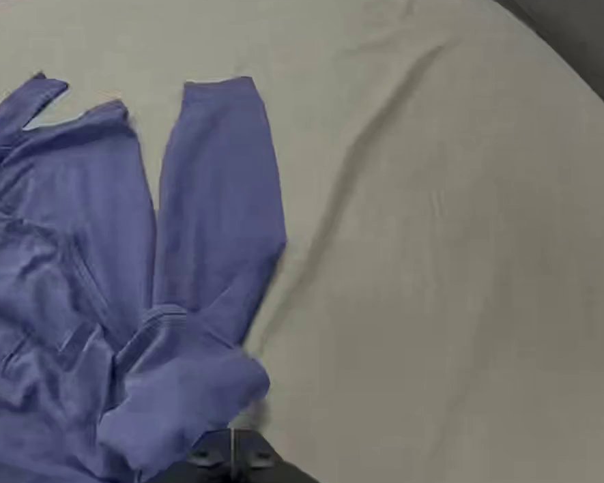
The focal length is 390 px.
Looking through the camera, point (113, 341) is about 22.8 centimeters away.
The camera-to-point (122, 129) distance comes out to 37.0 centimeters.
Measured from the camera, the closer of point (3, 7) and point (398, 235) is point (398, 235).
